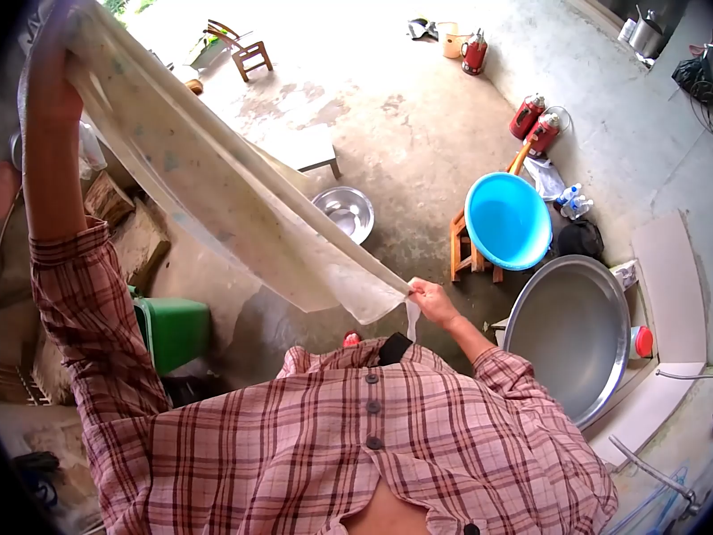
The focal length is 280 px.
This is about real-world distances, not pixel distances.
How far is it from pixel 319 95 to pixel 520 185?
5.155 ft

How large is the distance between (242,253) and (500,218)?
928mm

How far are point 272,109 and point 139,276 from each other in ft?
5.074

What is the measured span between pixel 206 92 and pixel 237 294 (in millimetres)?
2151

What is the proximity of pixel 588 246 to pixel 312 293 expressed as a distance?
4.772 ft

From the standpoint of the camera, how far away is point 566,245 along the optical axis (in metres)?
1.251

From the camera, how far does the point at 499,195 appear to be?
91.3 cm

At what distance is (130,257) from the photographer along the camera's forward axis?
58.05 inches

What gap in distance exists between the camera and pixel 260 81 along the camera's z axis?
1.910 m

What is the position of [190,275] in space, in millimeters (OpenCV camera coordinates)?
(-1029, 64, 1479)

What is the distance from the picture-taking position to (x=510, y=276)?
123.2cm

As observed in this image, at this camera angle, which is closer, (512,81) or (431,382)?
(431,382)

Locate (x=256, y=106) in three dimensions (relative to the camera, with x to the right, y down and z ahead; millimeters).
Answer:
(-831, -1265, 1814)

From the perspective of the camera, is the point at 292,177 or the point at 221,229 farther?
the point at 292,177

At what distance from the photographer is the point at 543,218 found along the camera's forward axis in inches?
33.71

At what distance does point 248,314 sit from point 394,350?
1.224 metres

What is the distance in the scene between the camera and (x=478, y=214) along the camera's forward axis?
87.4cm

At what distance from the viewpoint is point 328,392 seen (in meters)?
0.225

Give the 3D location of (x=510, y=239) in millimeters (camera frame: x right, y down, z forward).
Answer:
(579, -101, 915)

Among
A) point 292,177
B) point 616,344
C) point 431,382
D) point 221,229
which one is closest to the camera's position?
point 431,382

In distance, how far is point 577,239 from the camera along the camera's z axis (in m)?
1.152

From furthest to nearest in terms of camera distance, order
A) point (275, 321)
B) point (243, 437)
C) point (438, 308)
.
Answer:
1. point (275, 321)
2. point (438, 308)
3. point (243, 437)

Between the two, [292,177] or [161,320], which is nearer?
[292,177]
